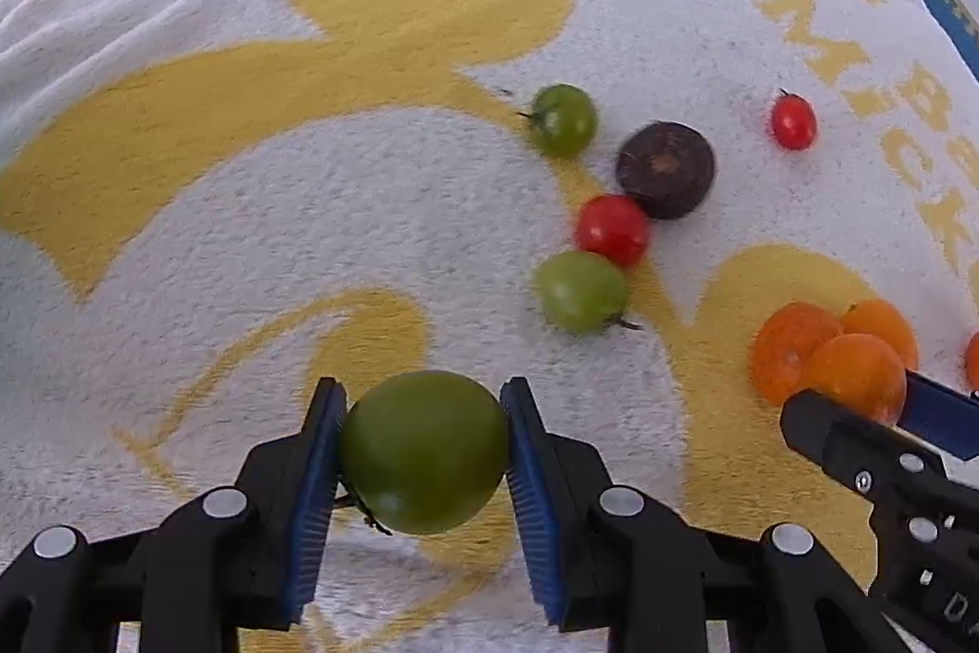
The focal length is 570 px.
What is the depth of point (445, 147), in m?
0.23
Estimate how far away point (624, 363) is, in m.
0.19
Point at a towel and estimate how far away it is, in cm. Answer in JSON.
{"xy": [266, 164], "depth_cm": 22.6}
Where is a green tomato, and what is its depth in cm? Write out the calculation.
Position in the image: (582, 291)
Edges: (542, 306), (624, 275)
Size in the image = sqrt((624 - 542)**2 + (306 - 275)**2) = 88 px
True size ~ 3.0 cm
Depth = focal length * true size / size in the image = 570 * 3.0 / 88 = 19.4 cm
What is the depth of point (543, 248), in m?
0.21
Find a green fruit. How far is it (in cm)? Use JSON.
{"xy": [426, 438], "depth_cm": 9.9}
